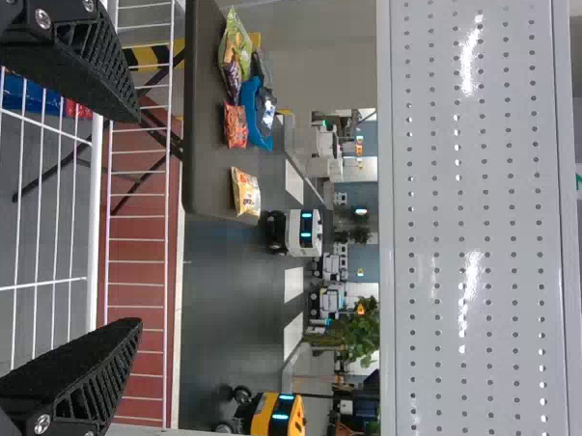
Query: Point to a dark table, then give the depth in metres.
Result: (206, 116), 1.26 m
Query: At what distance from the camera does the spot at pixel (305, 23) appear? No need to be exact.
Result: 1.70 m
